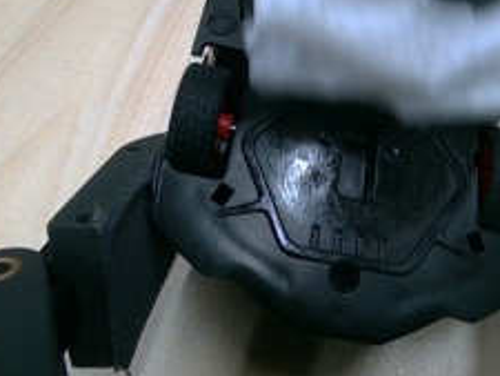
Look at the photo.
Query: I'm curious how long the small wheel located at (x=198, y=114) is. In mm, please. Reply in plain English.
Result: I'd say 18 mm.
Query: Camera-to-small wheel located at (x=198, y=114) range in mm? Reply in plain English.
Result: Looks like 77 mm.
